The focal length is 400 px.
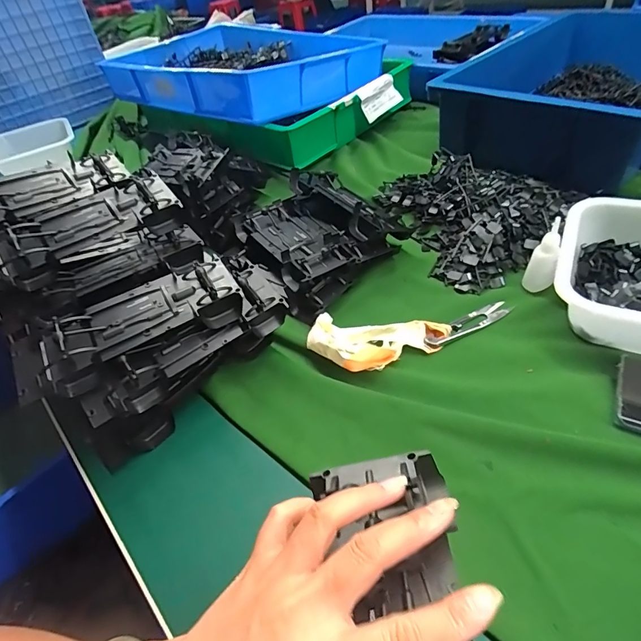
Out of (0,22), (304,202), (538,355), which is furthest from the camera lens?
(0,22)

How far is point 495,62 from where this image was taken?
668 millimetres

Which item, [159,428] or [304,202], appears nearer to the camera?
[159,428]

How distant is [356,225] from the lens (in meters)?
0.471

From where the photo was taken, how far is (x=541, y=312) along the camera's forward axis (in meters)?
0.410

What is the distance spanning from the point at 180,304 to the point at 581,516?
35.1 cm

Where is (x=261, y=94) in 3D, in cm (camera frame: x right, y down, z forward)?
(-10.2, -39.0, 69.4)

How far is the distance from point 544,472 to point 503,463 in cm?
2.7

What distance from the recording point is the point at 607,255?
1.387 feet

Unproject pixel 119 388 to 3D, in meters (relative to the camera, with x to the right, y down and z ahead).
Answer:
(-0.167, 0.056, 0.336)

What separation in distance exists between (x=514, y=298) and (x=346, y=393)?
21.2 cm

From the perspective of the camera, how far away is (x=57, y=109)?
1.050m

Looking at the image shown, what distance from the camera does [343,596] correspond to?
0.161 meters

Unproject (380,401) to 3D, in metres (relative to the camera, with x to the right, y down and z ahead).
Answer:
(0.052, 0.071, 0.354)

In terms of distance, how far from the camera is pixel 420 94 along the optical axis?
2.633ft

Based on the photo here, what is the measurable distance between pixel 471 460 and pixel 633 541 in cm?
10.7

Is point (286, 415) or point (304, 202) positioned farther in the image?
point (304, 202)

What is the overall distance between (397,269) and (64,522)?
885 millimetres

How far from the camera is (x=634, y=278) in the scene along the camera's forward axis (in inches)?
16.03

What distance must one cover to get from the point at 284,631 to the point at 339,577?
0.027m

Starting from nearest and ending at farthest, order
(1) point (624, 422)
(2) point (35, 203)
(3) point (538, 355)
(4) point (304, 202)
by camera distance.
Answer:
(1) point (624, 422), (3) point (538, 355), (2) point (35, 203), (4) point (304, 202)

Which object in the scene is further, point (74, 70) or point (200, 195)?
point (74, 70)

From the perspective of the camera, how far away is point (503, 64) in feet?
2.250
